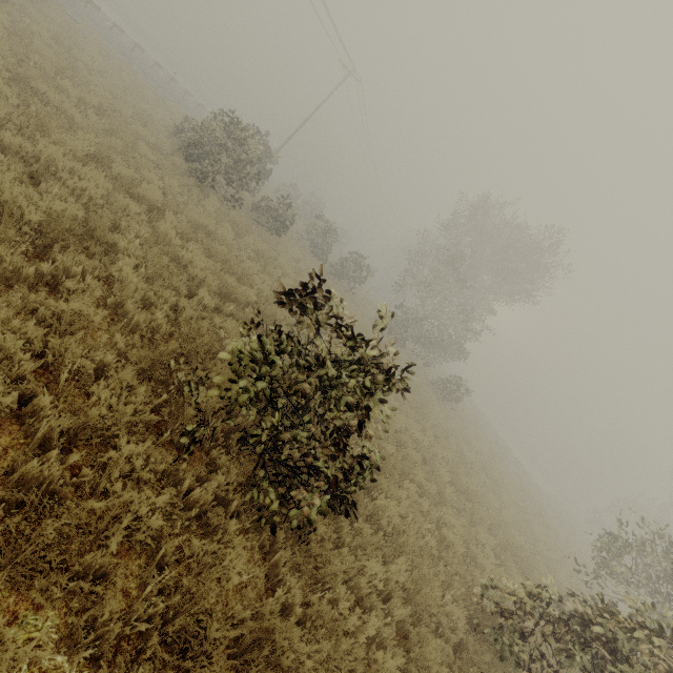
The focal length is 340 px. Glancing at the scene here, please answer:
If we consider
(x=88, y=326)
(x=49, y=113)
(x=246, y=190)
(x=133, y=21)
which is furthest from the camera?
(x=133, y=21)

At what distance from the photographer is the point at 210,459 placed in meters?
4.55

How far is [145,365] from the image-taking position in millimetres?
4559

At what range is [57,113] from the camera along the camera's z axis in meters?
7.62

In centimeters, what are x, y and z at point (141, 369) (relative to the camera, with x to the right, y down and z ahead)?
(-269, 46, 464)

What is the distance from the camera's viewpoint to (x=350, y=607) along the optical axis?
449 centimetres

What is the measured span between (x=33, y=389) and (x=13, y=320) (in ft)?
3.57

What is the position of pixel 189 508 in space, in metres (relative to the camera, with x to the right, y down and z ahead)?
(-1.65, 1.94, 3.79)

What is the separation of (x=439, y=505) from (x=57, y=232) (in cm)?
997

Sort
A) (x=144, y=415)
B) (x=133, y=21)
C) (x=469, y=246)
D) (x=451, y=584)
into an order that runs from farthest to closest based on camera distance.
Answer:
(x=133, y=21) > (x=469, y=246) > (x=451, y=584) > (x=144, y=415)

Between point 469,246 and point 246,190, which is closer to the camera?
point 246,190

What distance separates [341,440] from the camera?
351cm

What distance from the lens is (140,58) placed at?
29594 millimetres

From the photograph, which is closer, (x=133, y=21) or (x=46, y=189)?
(x=46, y=189)

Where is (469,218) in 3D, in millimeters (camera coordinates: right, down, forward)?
(9679, -8608, 24484)

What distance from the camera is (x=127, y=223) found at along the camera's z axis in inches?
272

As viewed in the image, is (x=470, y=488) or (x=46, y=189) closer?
(x=46, y=189)

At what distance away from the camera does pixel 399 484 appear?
8.36 m

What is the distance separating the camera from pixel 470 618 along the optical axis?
6.65 m

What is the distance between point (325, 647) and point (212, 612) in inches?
56.2

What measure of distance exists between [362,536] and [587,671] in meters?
3.73

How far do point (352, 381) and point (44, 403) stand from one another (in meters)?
2.96
